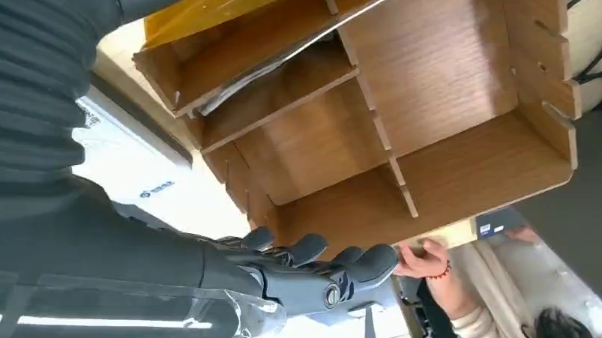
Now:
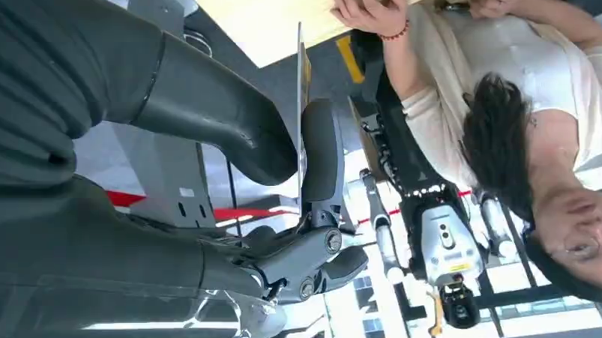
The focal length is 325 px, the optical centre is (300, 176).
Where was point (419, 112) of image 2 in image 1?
[474, 337]
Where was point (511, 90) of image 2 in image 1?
[578, 328]
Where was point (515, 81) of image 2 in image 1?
[578, 316]
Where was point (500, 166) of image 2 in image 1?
out of view
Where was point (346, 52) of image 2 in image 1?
hidden
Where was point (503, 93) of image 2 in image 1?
[569, 331]
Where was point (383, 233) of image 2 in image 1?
out of view
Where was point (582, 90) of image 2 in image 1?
out of view
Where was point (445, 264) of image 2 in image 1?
out of view
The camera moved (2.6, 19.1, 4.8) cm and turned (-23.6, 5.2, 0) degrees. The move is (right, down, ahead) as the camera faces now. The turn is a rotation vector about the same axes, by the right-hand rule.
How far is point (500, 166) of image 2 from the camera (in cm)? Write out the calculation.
In image 1: out of view, so can't triangulate
Estimated depth ~ 66.8 cm
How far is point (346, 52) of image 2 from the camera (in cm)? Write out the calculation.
In image 1: hidden, so can't triangulate
Estimated depth ~ 198.3 cm
